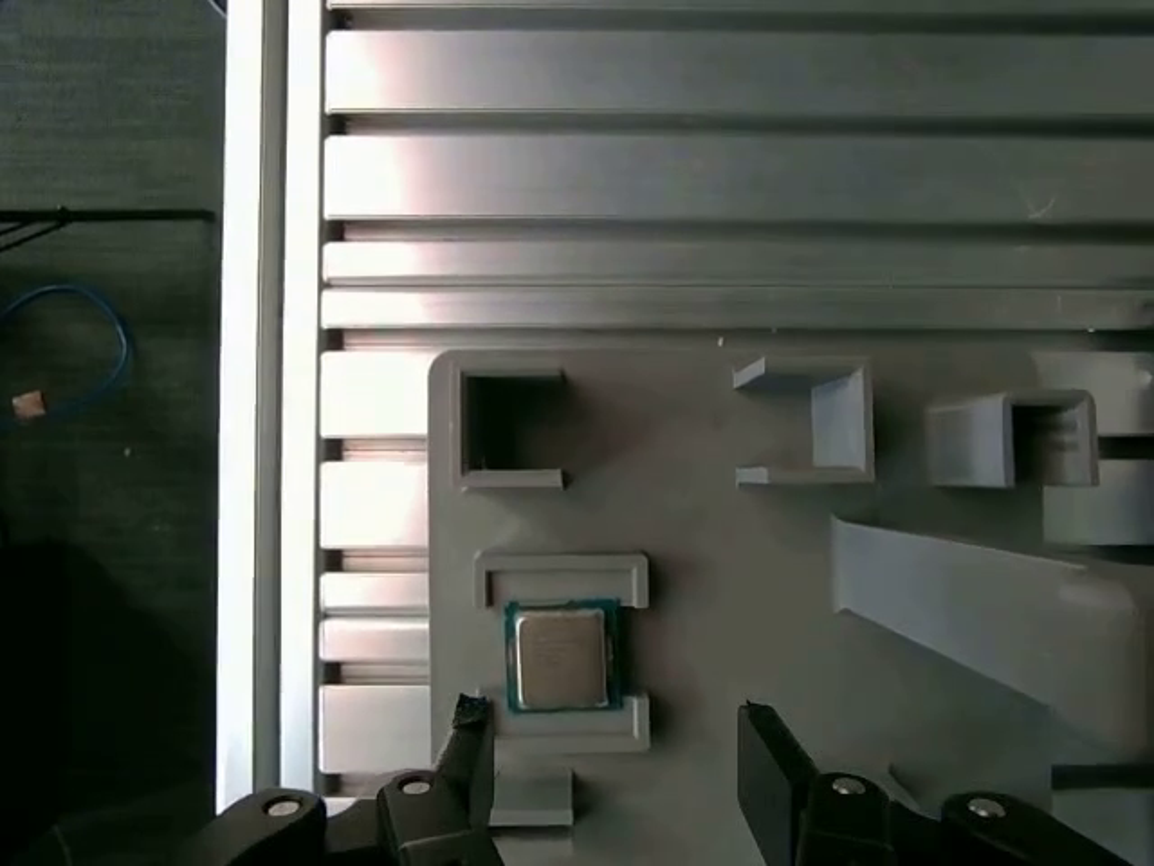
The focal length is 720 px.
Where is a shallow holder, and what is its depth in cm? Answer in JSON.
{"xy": [1059, 433], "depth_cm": 22.2}
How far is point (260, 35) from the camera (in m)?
0.26
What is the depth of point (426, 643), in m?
0.25
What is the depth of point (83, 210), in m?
1.01
